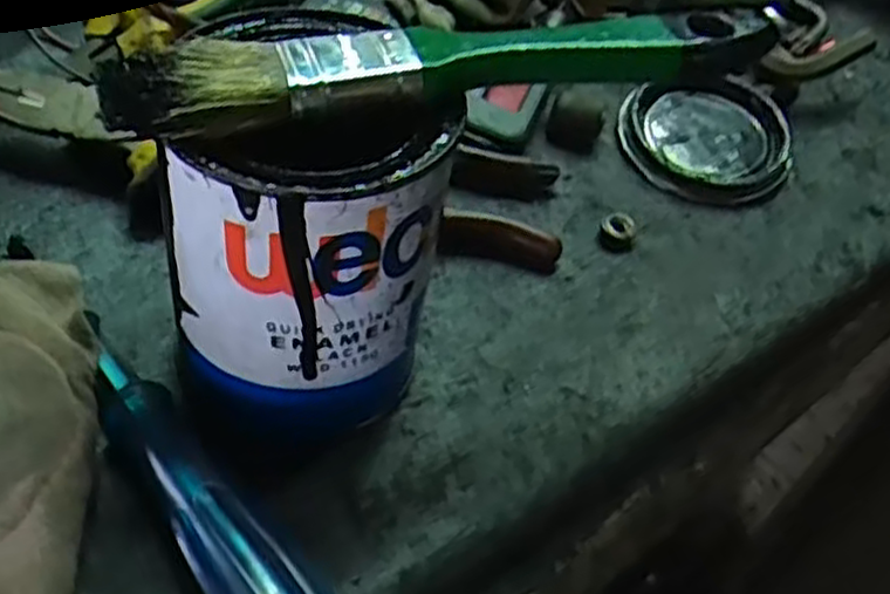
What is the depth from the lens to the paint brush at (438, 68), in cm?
23.0
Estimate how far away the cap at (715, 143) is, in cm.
39.3
